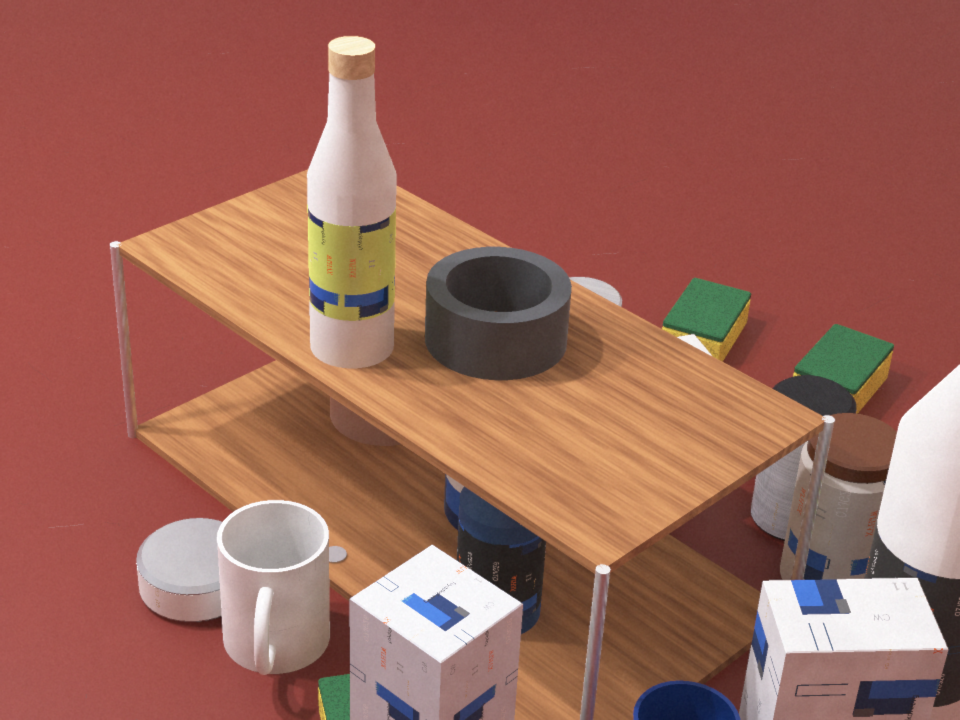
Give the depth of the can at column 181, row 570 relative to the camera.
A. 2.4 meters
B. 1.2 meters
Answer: B
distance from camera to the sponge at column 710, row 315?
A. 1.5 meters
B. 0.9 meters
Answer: A
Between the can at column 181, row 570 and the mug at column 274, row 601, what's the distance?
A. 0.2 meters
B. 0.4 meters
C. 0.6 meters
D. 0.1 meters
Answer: D
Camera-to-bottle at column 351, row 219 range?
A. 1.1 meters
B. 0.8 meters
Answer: A
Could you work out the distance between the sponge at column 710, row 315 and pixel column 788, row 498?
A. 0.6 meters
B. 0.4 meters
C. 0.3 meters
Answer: C
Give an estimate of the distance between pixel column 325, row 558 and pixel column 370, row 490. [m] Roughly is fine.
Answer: 0.2 meters
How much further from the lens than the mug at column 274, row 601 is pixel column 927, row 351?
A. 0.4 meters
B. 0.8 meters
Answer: A
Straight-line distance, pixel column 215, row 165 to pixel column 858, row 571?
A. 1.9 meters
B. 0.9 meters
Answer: B
